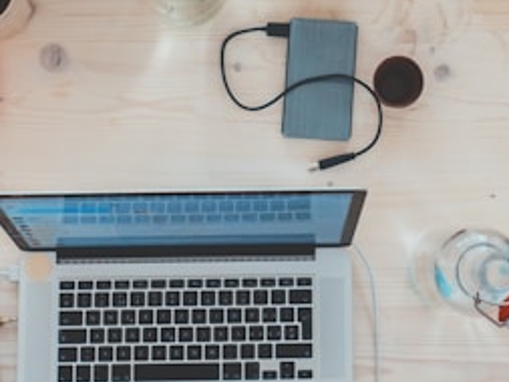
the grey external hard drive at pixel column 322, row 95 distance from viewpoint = 5 ft
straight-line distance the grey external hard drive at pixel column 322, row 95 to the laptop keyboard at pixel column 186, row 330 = 1 ft
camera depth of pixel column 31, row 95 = 5 ft
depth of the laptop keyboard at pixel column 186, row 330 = 5 ft
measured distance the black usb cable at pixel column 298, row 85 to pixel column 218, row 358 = 1 ft
